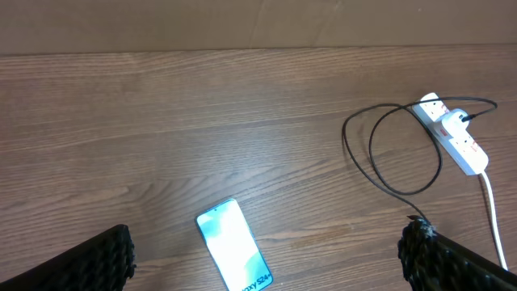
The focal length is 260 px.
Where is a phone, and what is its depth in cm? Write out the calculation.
Location: (224, 230)
Edge pixels: (213, 259), (254, 240)
Span in the image = √((254 - 213)² + (259 - 240)²) = 45 px
True span ≈ 7.5 cm
Distance = focal length × true span / span in the image = 260 × 7.5 / 45 = 43.3 cm
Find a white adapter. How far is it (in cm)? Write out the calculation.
Location: (440, 120)
Edge pixels: (430, 101), (486, 167)
Span in the image = √((486 - 430)² + (167 - 101)²) = 87 px
True span ≈ 19.2 cm
Distance = focal length × true span / span in the image = 260 × 19.2 / 87 = 57.4 cm
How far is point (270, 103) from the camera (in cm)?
53.5
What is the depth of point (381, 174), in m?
0.55
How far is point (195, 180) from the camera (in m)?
0.47
